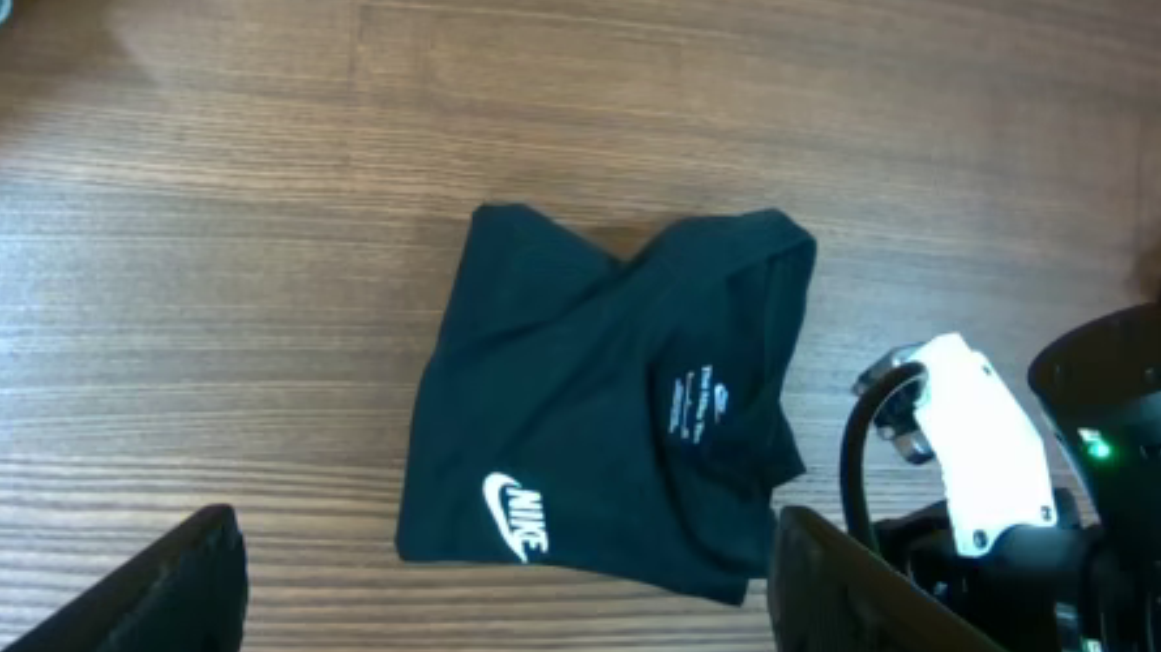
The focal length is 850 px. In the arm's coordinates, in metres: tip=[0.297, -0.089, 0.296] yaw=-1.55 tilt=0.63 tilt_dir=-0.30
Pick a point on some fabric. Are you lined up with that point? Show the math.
Fabric: at (603, 455)
Spot straight below the gripper: (361, 409)
Gap right in the image ≈ 0.104 m
Gap up in the image ≈ -0.018 m
Image right, in the arm's axes = (cos(yaw), sin(yaw)) = (cos(-1.55), sin(-1.55)) = (0.021, -1.000)
Image up, in the arm's axes = (-sin(yaw), cos(yaw)) = (1.000, 0.021)
Move = gap right * image right + gap up * image up = 0.104 * (0.021, -1.000) + (-0.018) * (1.000, 0.021) = (-0.016, -0.104) m
New position = tip + move = (0.297, -0.089) + (-0.016, -0.104) = (0.281, -0.193) m
Length of the move = sqrt((-0.016)^2 + (-0.104)^2) = 0.105 m
Lined up (within 0.02 m)? 0.105 >= 0.02, so no
